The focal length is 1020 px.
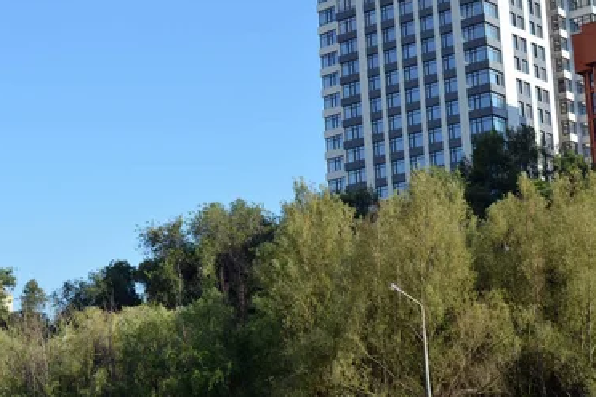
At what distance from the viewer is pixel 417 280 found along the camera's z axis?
53818 millimetres

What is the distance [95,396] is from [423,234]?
2393 cm

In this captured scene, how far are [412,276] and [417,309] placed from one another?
1778 millimetres

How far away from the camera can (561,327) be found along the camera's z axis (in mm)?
55925

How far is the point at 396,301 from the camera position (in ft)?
177

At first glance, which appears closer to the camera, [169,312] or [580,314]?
[580,314]

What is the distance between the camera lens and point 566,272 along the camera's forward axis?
183 ft

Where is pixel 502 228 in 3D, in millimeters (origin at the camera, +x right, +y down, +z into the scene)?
(11613, 1688, 58010)

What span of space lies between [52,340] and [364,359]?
80.7 ft

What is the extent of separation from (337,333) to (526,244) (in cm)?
1184

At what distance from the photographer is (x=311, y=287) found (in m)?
57.8

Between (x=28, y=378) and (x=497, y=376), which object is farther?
(x=28, y=378)

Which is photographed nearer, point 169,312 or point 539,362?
point 539,362

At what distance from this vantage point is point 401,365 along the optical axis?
175ft

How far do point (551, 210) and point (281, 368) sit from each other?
18.0 metres

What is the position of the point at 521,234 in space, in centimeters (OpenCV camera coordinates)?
(1250, 202, 5706)

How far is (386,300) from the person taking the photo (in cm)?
5396

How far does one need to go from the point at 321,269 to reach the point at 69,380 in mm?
19297

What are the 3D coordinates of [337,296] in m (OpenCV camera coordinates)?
(2.11, 5.29, 54.90)

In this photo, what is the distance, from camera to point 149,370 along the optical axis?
208 ft

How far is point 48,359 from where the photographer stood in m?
66.0
